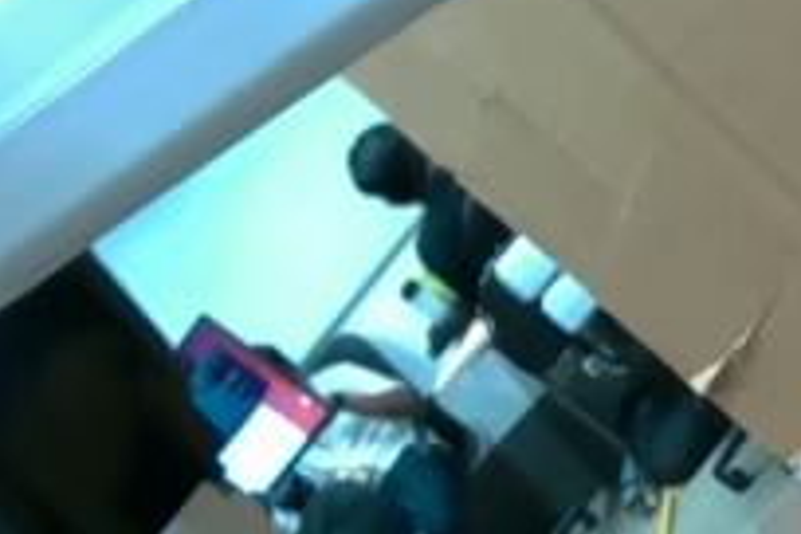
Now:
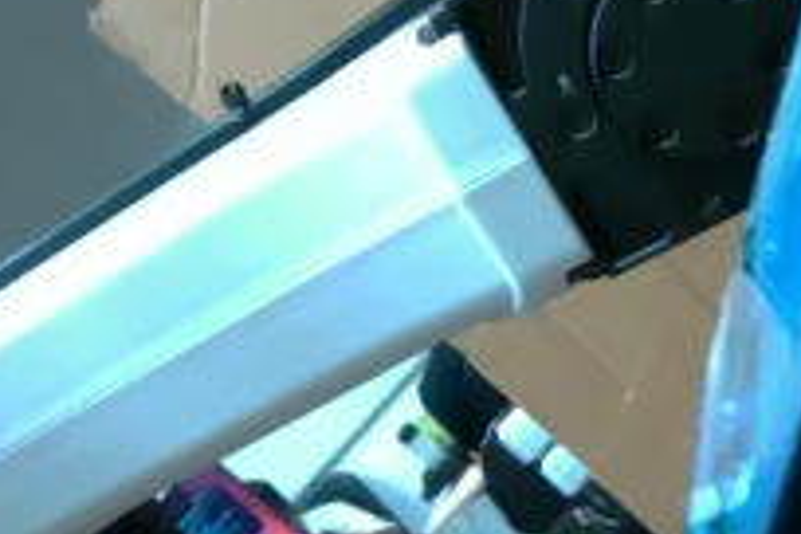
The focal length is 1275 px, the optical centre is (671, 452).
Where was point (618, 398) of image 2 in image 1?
[614, 214]
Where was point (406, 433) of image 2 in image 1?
[409, 290]
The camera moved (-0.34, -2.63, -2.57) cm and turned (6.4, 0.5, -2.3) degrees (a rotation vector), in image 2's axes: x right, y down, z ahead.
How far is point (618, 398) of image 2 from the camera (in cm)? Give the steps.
In image 1: (614, 214)
Lens distortion: small
With the camera's turn undone = (614, 214) rotated by (-6.4, -0.5, 2.3) degrees = (610, 357)
Parallax in y = 357 - 398 = -41 px
Pixels from centre = 357 - 452 = -95 px
Depth = (focal length * move down - pixels from centre * move ahead) / parallax = (1275 * (-2.63) - (-95) * (-2.57)) / (-41) = (-3353.25 - 244.15) / (-41) = -3597.4 / (-41) = 87.7 cm
